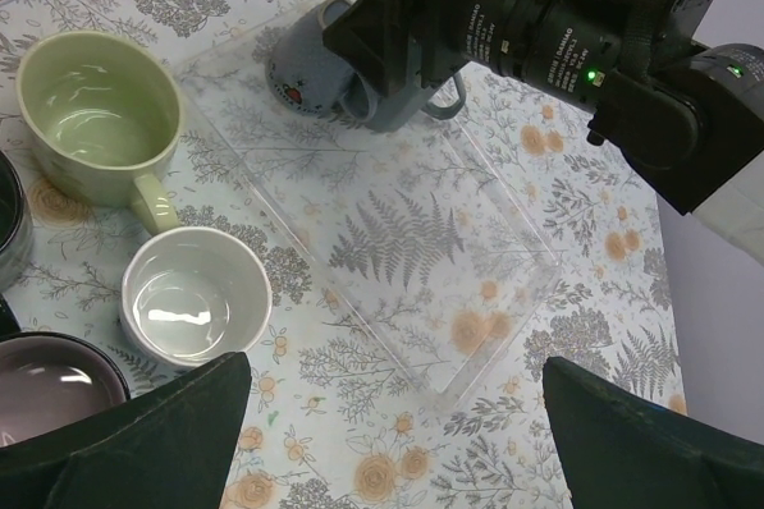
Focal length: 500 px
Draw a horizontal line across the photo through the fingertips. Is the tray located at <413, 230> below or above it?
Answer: above
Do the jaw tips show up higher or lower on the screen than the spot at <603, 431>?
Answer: higher
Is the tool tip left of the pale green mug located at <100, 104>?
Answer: no
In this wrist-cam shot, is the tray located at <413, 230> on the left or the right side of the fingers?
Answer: right
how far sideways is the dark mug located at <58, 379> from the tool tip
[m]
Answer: left by 0.23 meters
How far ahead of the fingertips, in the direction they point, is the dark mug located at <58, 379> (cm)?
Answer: 9 centimeters
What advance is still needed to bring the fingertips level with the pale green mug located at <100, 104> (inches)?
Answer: 10 inches
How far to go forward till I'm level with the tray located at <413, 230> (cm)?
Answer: 30 centimeters
